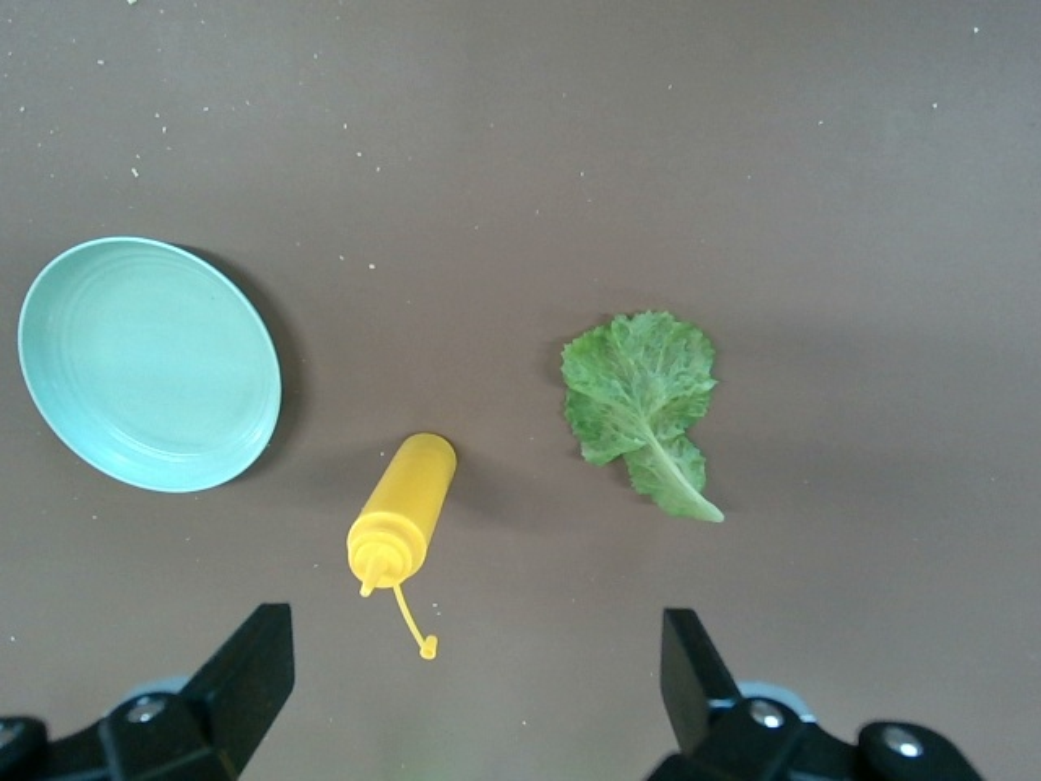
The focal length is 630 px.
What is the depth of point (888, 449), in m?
0.48
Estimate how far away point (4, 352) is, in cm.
49.6
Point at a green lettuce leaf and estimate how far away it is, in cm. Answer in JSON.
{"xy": [638, 381], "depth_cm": 45.6}
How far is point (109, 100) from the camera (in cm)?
43.2
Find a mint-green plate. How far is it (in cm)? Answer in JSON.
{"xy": [150, 362], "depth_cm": 48.7}
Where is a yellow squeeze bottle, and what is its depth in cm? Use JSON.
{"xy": [387, 537], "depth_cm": 36.1}
